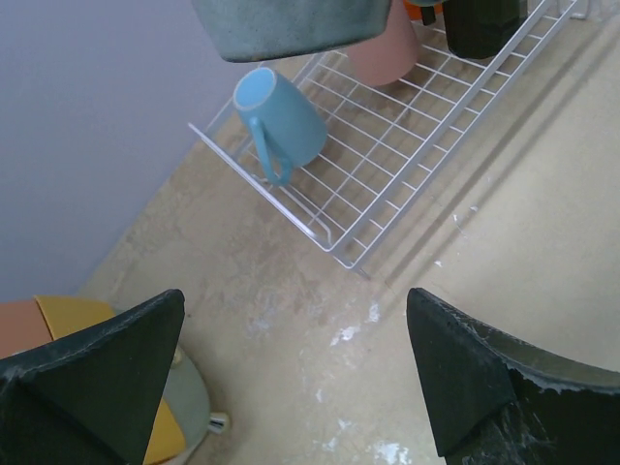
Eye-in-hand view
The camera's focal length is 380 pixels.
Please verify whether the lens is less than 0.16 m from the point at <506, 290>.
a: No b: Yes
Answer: a
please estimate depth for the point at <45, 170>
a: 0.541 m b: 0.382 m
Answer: a
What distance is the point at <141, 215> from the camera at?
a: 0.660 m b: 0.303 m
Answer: a
